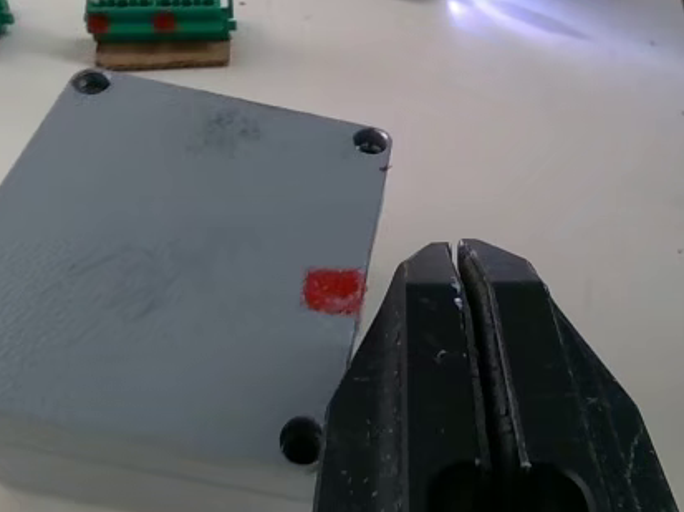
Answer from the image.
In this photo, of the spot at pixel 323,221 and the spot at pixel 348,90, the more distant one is the spot at pixel 348,90.
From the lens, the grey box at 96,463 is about 116 mm away.
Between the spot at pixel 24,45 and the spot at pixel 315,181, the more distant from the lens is the spot at pixel 24,45.
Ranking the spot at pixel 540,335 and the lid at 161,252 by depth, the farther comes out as the lid at 161,252.
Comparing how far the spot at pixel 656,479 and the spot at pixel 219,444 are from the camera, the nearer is the spot at pixel 656,479.
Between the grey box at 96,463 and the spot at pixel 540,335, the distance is 82 mm.
